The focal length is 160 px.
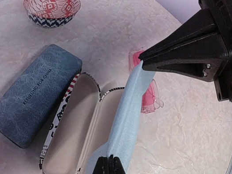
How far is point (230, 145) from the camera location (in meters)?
0.346

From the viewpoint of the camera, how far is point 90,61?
0.970 feet

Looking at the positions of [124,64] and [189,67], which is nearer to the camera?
[189,67]

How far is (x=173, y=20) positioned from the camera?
543mm

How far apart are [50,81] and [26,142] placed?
90 mm

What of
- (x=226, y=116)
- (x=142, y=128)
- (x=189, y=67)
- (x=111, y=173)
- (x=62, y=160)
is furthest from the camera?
(x=226, y=116)

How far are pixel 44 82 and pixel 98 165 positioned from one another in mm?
161

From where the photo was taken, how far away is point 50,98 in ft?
0.647

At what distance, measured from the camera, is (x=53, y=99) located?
0.651 feet

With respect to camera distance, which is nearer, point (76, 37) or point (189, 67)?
point (189, 67)

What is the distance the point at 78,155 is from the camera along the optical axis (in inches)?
8.12

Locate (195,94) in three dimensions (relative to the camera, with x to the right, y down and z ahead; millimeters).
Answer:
(210, 19, 376)

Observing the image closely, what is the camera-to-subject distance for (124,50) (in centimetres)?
34.6

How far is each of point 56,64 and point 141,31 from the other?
0.901 ft

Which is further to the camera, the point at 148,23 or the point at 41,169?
the point at 148,23

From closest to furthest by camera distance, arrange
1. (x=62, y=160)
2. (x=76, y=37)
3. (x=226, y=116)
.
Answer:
(x=62, y=160), (x=76, y=37), (x=226, y=116)

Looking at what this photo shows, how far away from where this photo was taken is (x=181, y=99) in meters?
0.344

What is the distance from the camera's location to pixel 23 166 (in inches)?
6.62

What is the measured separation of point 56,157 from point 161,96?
0.237 meters

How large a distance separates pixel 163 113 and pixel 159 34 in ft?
0.847

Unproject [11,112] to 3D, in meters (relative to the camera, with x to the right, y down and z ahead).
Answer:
(-0.132, 0.034, 0.166)

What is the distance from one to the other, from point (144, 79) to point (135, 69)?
1.4 centimetres

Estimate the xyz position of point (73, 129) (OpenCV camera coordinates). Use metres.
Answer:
(-0.063, 0.064, 0.222)
